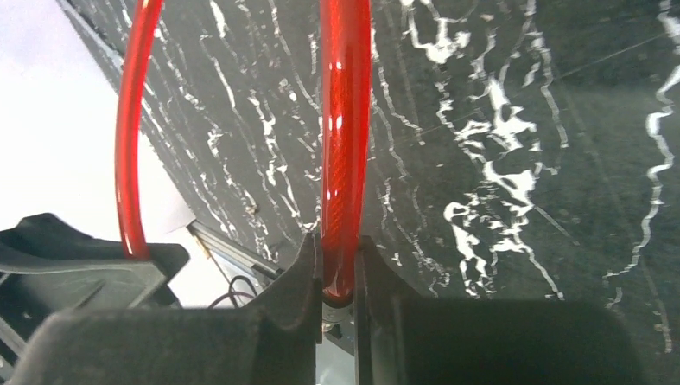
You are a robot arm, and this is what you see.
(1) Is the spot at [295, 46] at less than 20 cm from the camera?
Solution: No
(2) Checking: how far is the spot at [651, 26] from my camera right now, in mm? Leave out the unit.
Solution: 128
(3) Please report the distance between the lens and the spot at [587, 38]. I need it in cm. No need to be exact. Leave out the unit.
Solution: 14
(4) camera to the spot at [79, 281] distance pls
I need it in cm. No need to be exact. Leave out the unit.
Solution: 22
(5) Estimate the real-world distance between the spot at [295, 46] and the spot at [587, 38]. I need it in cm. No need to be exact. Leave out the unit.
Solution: 17
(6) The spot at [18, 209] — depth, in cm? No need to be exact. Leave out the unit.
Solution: 58
